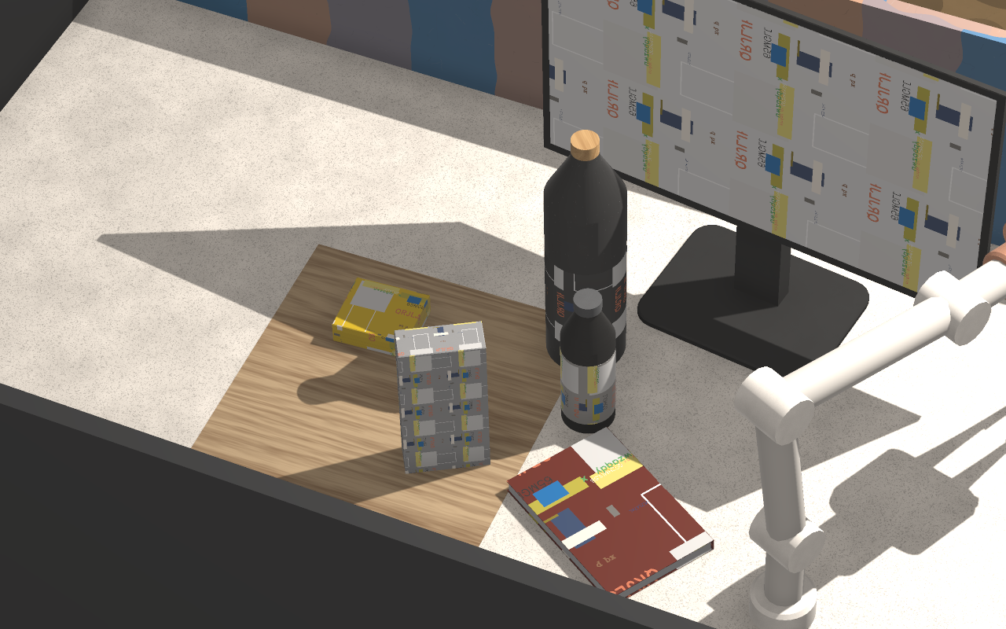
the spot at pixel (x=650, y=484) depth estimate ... 3.5 meters
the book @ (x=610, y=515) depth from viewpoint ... 3.5 meters
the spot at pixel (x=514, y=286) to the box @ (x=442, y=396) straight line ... 0.3 meters
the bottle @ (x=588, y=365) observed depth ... 3.5 meters
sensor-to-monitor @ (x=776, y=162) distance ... 3.5 meters
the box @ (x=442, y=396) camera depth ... 3.5 meters
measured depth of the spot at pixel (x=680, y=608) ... 3.4 meters
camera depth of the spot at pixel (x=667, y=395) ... 3.6 meters
